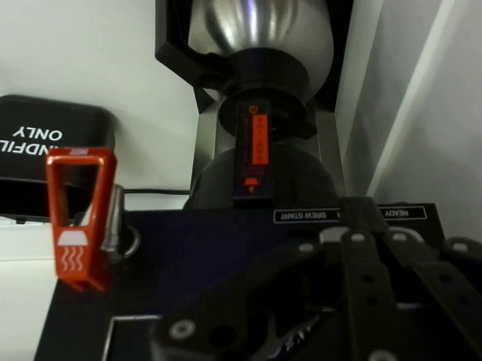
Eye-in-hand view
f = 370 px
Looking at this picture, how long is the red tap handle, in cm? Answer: Approximately 6.5 cm.
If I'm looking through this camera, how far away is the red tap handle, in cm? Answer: Approximately 15.6 cm.
